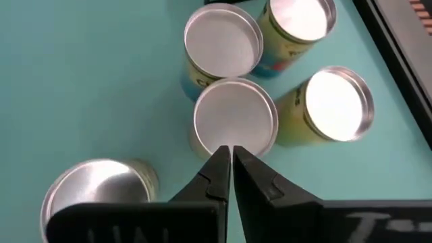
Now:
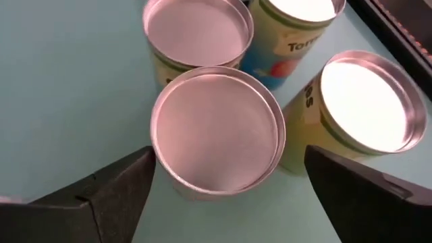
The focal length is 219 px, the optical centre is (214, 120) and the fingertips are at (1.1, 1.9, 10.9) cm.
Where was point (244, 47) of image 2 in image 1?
[255, 61]
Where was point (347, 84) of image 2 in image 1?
[326, 92]
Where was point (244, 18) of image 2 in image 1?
[257, 37]
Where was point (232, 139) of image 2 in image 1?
[244, 130]
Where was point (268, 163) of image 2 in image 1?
[267, 146]
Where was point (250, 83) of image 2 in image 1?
[258, 91]
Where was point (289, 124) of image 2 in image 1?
[281, 113]
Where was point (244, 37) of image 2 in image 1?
[256, 52]
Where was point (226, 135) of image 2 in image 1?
[240, 127]
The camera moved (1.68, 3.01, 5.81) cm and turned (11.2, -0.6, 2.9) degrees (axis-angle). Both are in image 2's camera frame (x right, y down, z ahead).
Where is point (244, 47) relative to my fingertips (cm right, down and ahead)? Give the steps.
Match in image 1: (255, 61)
Lens distortion: small
Corrected for the turn = (255, 61) rotated by (-11.2, 0.6, -2.9) degrees = (254, 103)
Shift in y = 103 - 47 = 56 px
Pixels from centre = 103 - 120 = -17 px
Depth = (focal length × move down - pixels from centre × move ahead) / shift = (219 × 3.01 - (-17) × 5.81) / 56 = (659.19 - (-98.77)) / 56 = 757.96 / 56 = 13.5 cm
Right of the camera = (x - centre x) × depth / focal length = (244 - 214) × 13.5 / 219 = 1.8 cm
Down from the camera = (y - centre y) × depth / focal length = (47 - 120) × 13.5 / 219 = -4.5 cm
Offset = (right, down, depth) - fingertips = (1.8, -4.5, 13.5) - (1.1, 1.9, 10.9) = (0.7, -6.4, 2.6) cm
If I closed now, would that point be between the fingertips? no
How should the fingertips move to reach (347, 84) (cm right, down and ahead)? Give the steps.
Match in image 1: (326, 92)
Lens distortion: small
Corrected for the turn = (326, 92) rotated by (-11.2, 0.6, -2.9) degrees = (327, 129)
Shift in y = 129 - 84 = 45 px
Pixels from centre = 129 - 120 = 9 px
Depth = (focal length × move down - pixels from centre × move ahead) / shift = (219 × 3.01 - 9 × 5.81) / 45 = (659.19 - 52.29) / 45 = 606.9 / 45 = 13.5 cm
Right of the camera = (x - centre x) × depth / focal length = (347 - 214) × 13.5 / 219 = 8.2 cm
Down from the camera = (y - centre y) × depth / focal length = (84 - 120) × 13.5 / 219 = -2.2 cm
Offset = (right, down, depth) - fingertips = (8.2, -2.2, 13.5) - (1.1, 1.9, 10.9) = (7.1, -4.1, 2.6) cm
If I closed now, would that point be between the fingertips? no
